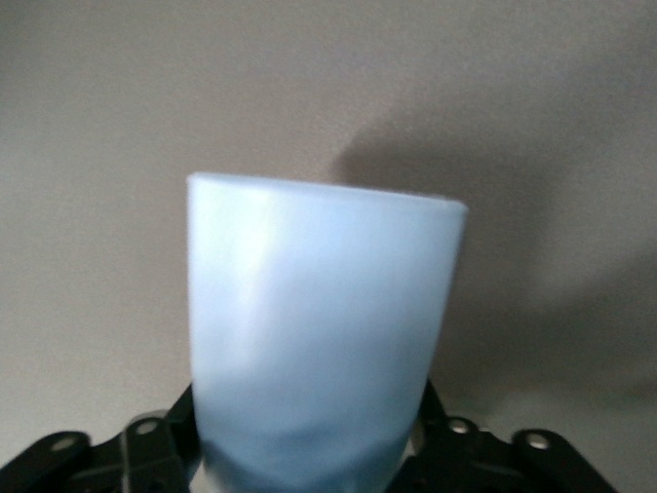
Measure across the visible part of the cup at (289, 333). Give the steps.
True size ~ 6.6 cm
Opposite edges: (191, 333), (437, 333)
Size in pixels = 437 - 191 = 246 px
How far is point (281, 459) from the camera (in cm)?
10.3
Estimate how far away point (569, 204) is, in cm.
13.0
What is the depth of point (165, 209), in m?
0.21
